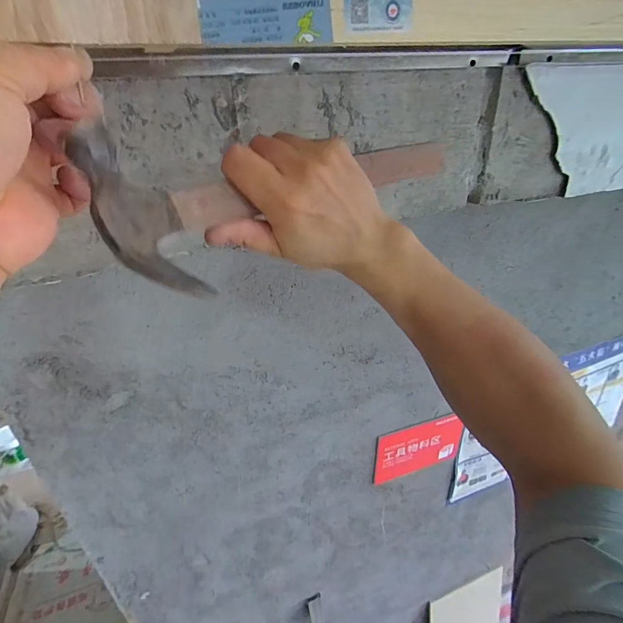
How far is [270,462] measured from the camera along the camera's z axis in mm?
923

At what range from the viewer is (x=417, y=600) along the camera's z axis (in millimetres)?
1603

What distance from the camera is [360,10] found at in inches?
9.20

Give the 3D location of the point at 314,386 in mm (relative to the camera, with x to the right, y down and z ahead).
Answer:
(6, 173, 870)

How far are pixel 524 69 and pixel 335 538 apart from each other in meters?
1.25

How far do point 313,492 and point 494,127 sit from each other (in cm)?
93.9

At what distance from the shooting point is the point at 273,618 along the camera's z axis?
124.8 centimetres

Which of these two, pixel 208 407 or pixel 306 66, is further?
pixel 208 407

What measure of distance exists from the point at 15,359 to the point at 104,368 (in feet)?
0.42

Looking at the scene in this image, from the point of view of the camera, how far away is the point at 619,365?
121.6 cm

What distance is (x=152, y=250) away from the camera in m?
0.20

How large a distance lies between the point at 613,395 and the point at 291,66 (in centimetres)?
149.0

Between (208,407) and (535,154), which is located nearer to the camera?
(535,154)

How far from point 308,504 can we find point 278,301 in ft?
2.10

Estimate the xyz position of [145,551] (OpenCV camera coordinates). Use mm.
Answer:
(-395, 573, 900)

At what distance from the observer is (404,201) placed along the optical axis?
0.59m

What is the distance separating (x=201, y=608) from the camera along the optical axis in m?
1.07

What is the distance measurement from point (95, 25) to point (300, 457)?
2.997 feet

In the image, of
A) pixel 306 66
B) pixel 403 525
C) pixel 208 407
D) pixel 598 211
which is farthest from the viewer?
pixel 403 525

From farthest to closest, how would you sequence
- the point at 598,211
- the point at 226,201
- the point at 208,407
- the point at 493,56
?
1. the point at 598,211
2. the point at 208,407
3. the point at 493,56
4. the point at 226,201

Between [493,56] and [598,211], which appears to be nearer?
[493,56]

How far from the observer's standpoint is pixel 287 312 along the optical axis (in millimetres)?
756

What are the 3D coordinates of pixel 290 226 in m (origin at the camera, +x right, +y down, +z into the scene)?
(-0.014, -0.056, 0.247)
